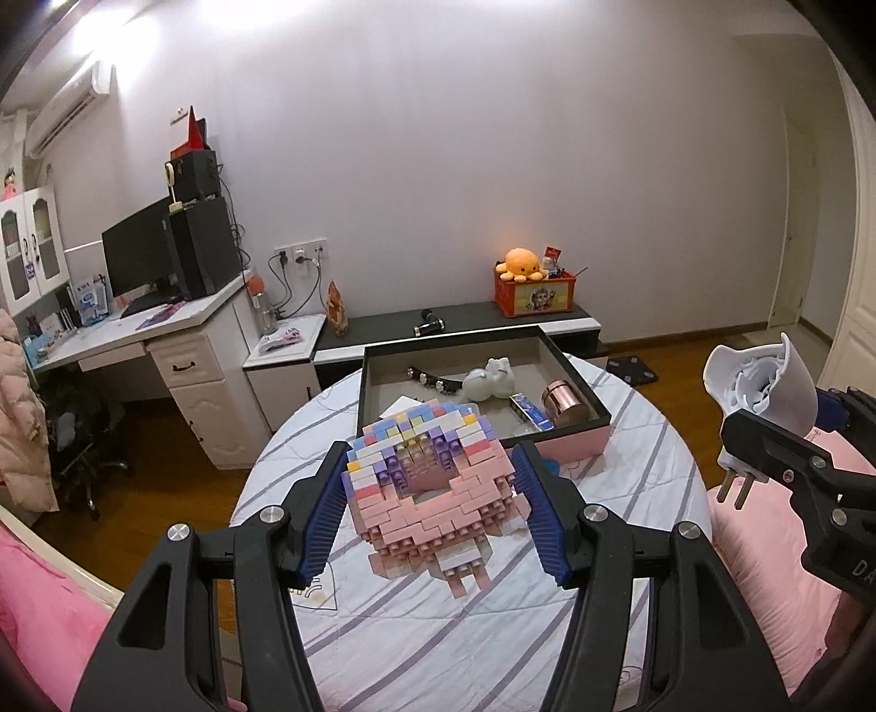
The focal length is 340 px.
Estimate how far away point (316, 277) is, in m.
1.42
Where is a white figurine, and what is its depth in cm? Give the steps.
Location: (482, 384)
Opposite edges: (462, 383), (513, 375)
Span in the image = √((513 − 462)² + (383 − 375)²) = 52 px
Actual span ≈ 6.8 cm
Distance = focal length × actual span / span in the image = 340 × 6.8 / 52 = 44.5 cm
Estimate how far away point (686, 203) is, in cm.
136.7
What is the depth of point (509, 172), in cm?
128.3
